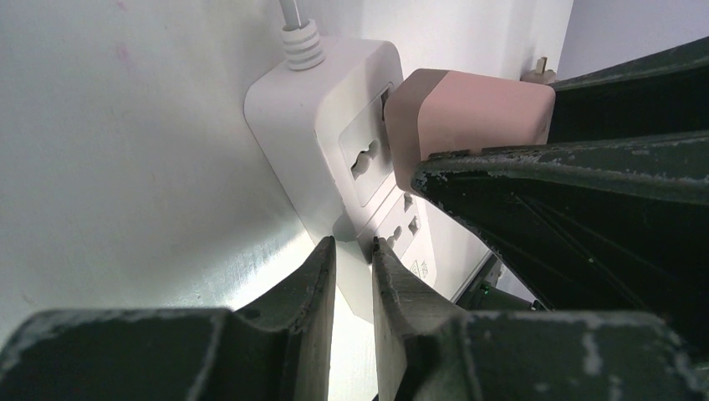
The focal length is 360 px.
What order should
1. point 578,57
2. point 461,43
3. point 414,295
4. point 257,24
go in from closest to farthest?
1. point 414,295
2. point 257,24
3. point 461,43
4. point 578,57

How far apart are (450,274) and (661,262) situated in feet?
0.95

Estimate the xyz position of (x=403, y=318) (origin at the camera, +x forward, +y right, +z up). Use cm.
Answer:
(6.9, 0.9, -2.2)

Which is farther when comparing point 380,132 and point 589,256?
point 380,132

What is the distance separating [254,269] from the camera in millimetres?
142

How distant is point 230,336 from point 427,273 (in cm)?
17.9

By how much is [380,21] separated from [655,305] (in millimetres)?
144

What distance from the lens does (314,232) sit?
0.15m

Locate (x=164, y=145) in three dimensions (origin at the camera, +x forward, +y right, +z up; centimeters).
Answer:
(10.0, -5.4, 1.6)

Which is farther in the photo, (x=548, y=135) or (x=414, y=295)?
(x=548, y=135)

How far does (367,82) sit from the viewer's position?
113 millimetres

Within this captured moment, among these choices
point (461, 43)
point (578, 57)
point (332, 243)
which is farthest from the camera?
point (578, 57)

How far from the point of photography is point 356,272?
0.16 meters

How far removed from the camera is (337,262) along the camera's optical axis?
6.30 inches

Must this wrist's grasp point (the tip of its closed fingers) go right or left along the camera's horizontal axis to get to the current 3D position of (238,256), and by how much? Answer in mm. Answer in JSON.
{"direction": "left", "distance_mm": 42}

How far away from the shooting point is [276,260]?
15.1 centimetres

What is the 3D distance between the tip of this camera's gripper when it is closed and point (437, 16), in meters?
0.14

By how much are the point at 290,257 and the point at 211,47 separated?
89 mm

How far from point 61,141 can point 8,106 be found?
0.035ft

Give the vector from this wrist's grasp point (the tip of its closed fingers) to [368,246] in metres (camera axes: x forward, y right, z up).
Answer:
(-0.008, 0.006, 0.000)

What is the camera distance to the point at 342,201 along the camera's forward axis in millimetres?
121

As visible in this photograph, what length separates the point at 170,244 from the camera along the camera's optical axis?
0.362 feet

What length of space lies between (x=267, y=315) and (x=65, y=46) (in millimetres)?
73

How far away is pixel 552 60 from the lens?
1.546 feet

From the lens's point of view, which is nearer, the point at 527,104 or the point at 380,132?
the point at 527,104

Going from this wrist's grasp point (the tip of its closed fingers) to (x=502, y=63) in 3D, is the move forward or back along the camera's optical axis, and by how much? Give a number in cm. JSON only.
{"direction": "forward", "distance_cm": 16.3}

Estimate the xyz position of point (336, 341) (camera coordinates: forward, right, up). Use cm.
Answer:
(21.1, -1.2, -8.2)
